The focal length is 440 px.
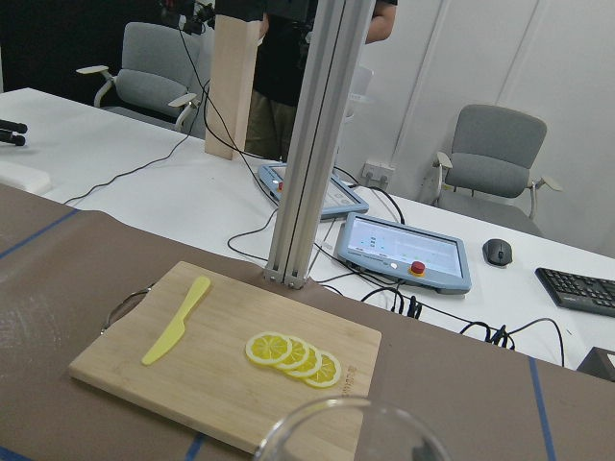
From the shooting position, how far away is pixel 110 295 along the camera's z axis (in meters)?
0.63

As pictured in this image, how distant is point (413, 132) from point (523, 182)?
627mm

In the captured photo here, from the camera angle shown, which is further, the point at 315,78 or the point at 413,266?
the point at 413,266

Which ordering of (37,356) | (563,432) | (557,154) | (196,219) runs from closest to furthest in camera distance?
(37,356), (563,432), (196,219), (557,154)

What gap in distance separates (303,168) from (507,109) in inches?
75.89

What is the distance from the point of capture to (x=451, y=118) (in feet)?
7.82

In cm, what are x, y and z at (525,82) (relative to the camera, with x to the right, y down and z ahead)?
(108.4, -73.6, 222.1)

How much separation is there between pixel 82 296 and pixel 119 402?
0.627 feet

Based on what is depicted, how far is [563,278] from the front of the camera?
1089 mm

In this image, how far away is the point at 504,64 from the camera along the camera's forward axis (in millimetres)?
2209

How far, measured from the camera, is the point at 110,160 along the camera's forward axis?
3.934ft

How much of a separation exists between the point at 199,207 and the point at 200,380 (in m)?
0.63

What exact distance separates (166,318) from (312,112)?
1.084 feet

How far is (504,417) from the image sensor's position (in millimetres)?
579

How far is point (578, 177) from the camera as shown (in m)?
2.37

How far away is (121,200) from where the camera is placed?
104.5 cm

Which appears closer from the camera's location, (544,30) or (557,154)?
(544,30)

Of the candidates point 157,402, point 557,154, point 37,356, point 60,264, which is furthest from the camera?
point 557,154

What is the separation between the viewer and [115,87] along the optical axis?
7.771 ft

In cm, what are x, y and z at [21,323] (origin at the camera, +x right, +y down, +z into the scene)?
(-36.2, 11.9, 55.9)

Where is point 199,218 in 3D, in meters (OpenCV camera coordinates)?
(-0.256, -0.025, 1.041)

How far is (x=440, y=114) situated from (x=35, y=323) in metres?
2.23
